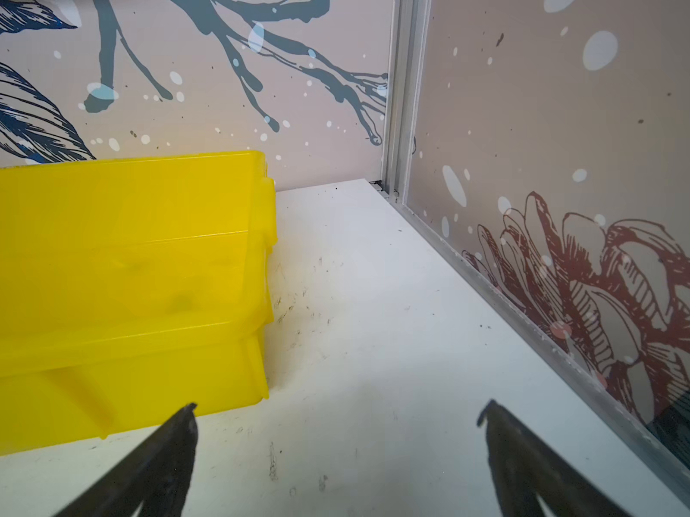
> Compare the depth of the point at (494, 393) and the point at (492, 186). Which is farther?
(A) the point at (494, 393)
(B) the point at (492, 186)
B
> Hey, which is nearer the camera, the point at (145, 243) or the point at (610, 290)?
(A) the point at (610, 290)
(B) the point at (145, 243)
A
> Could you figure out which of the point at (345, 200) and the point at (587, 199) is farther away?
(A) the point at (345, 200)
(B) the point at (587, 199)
A
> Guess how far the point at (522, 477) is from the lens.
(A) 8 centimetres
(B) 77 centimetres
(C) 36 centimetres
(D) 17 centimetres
A
